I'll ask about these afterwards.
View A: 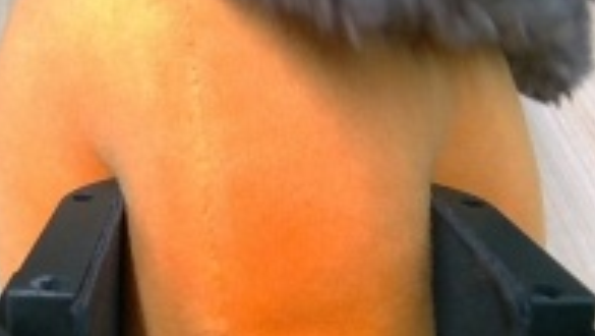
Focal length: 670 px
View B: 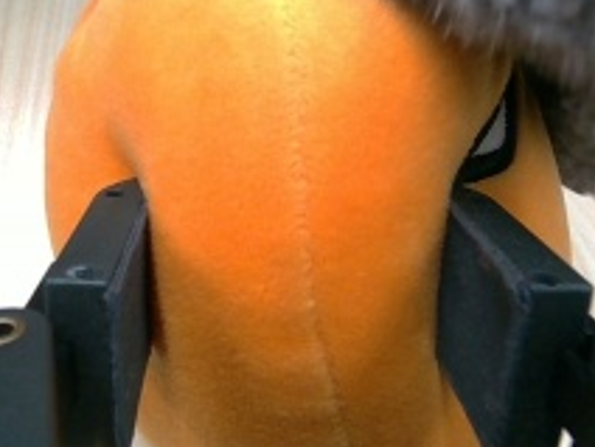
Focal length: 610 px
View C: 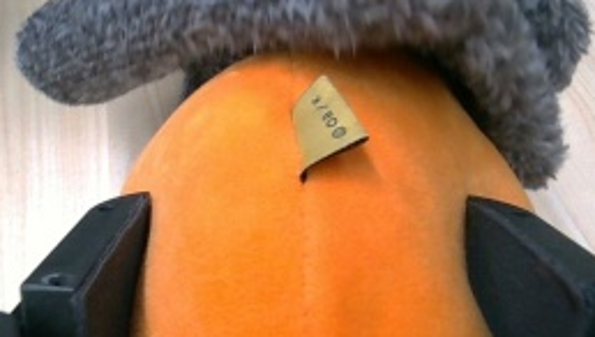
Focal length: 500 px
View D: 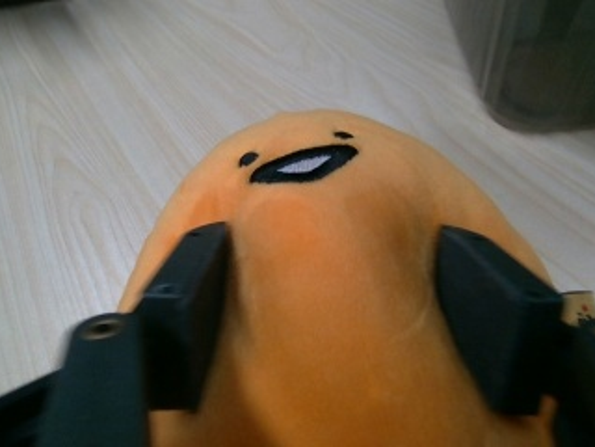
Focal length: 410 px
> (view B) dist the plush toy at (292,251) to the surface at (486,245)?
Estimated: 1.0 inches.
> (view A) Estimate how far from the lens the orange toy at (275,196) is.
The orange toy at (275,196) sits about 3.2 inches away.
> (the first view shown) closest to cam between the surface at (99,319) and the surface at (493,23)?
The surface at (99,319), it seems.
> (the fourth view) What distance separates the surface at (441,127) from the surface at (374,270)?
I'd say 6.1 inches.
